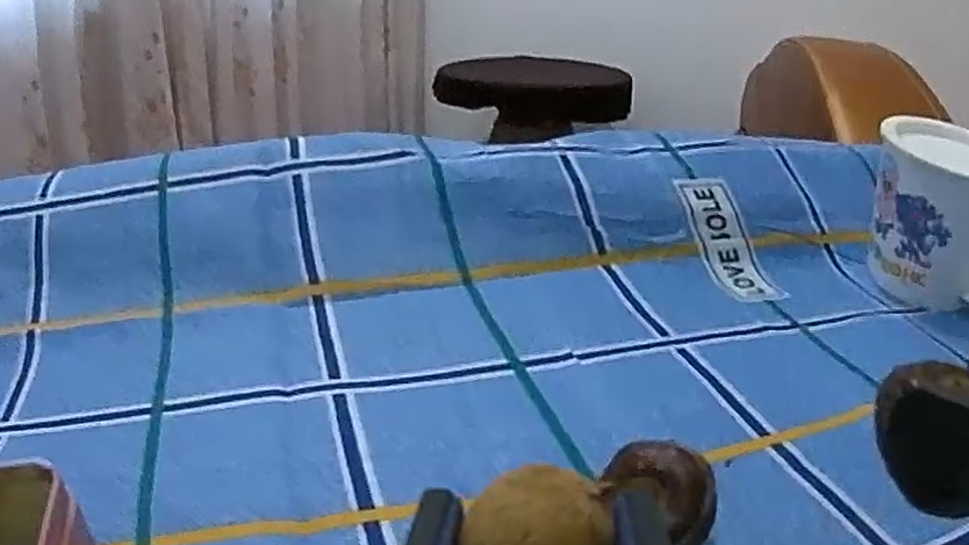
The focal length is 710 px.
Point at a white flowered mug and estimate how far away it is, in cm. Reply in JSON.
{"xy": [948, 185], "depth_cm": 34.0}
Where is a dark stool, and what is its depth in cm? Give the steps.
Position in the image: (542, 95)
Opposite edges: (436, 99), (631, 99)
Size in pixels = 631 - 436 = 195 px
Physical size ≈ 57.3 cm
Depth = focal length × physical size / size in pixels = 710 × 57.3 / 195 = 208.6 cm
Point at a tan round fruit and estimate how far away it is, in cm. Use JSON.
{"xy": [535, 536], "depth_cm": 10.5}
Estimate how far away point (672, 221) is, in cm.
40.4
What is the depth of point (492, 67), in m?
2.103
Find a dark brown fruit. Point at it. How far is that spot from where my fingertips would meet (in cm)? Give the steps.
Where the fingertips would meet: pixel (536, 517), depth ≈ 13.1 cm
Dark brown fruit: pixel (676, 473), depth ≈ 21.0 cm
Forward = object depth - fingertip depth = 21.0 - 13.1 = 7.9 cm
Right of the fingertips ≈ 4.3 cm
Down from the fingertips ≈ 0.8 cm
Distance = √(forward² + right² + down²) = √(7.9² + 4.3² + 0.8²) = 9.0 cm
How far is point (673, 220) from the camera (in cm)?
40.4
